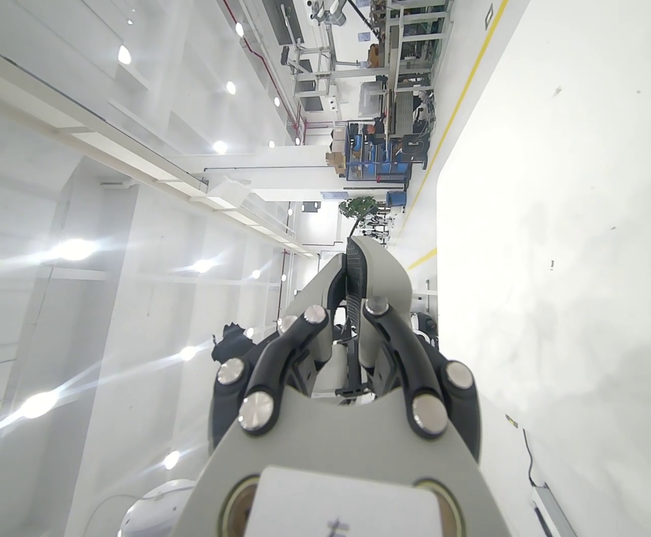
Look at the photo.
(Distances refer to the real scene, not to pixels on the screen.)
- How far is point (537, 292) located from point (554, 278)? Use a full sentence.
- The distance from point (537, 292) to point (554, 278) is 0.03 m.
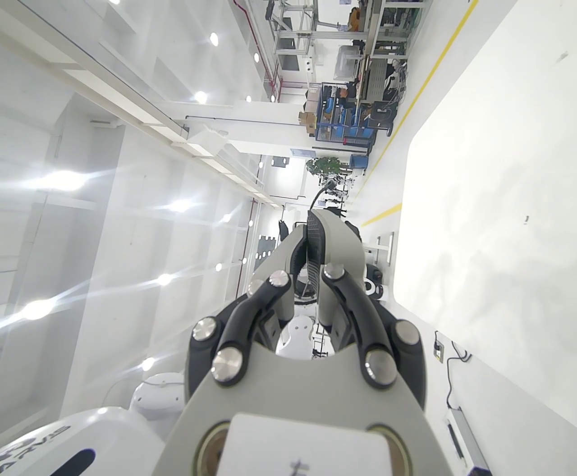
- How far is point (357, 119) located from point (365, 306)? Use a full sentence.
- The distance from point (357, 119) to point (365, 306) is 4.79 m.
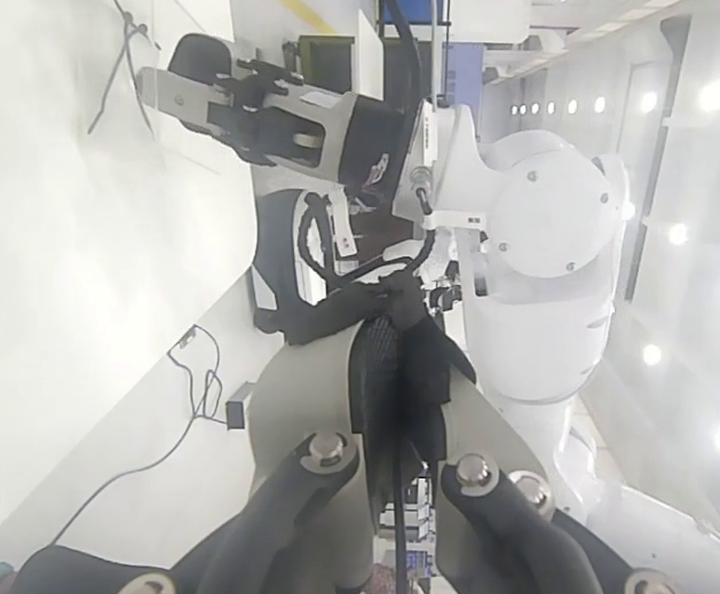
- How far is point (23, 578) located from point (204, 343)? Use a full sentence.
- The distance from point (23, 578) to point (204, 343) is 1.13 m.
